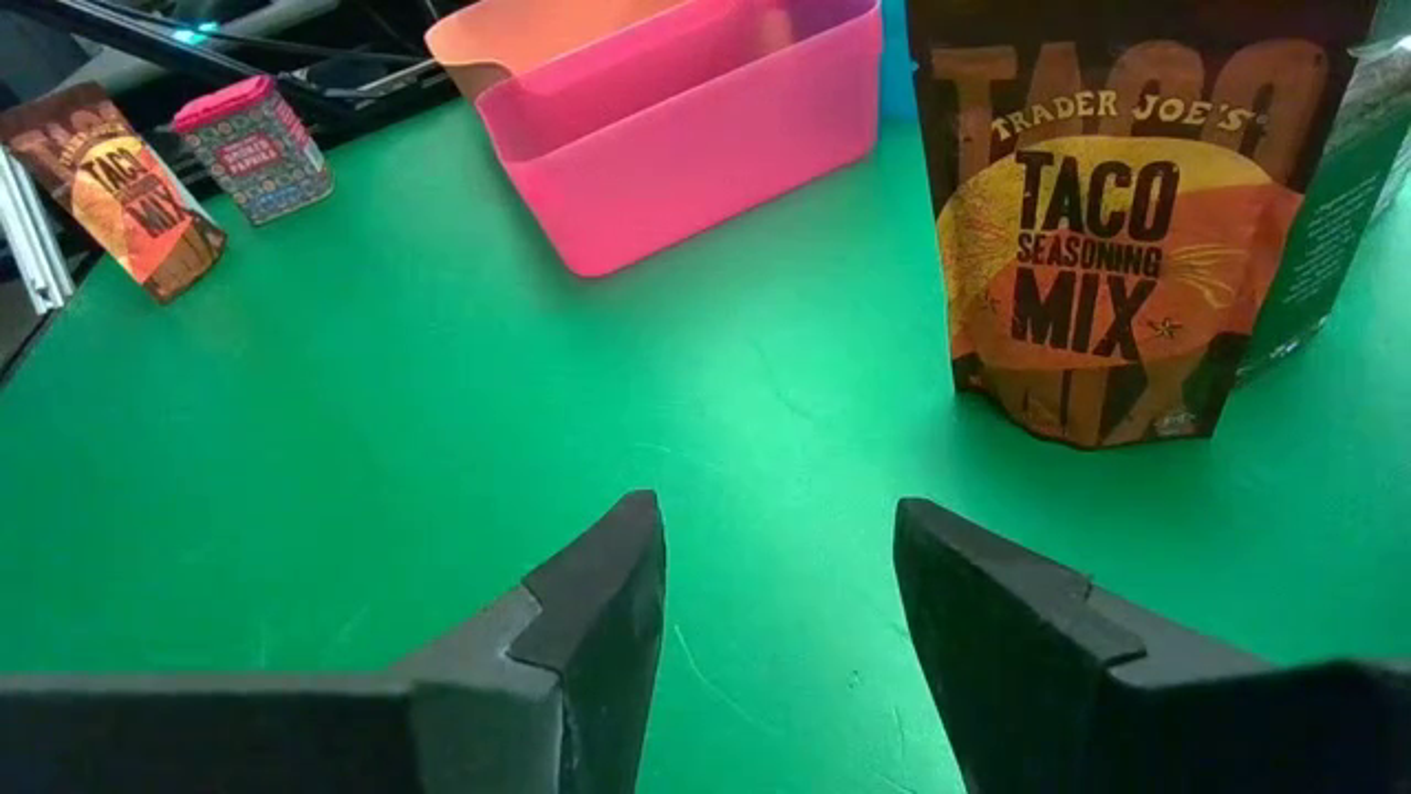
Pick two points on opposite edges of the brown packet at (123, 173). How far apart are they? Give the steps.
True size: about 6.3 cm
Opposite edges: (77, 218), (150, 148)
Size in pixels = sqrt((150 - 77)^2 + (218 - 148)^2) = 101 px
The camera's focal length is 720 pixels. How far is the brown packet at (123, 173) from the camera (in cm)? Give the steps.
Distance = focal length * true size / size in pixels = 720 * 6.3 / 101 = 44.9 cm
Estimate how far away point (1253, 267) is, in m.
0.154
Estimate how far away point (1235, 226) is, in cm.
14.8
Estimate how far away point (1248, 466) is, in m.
0.189
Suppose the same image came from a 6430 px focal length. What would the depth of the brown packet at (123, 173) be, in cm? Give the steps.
Distance = focal length * true size / size in pixels = 6430 * 6.3 / 101 = 401.1 cm
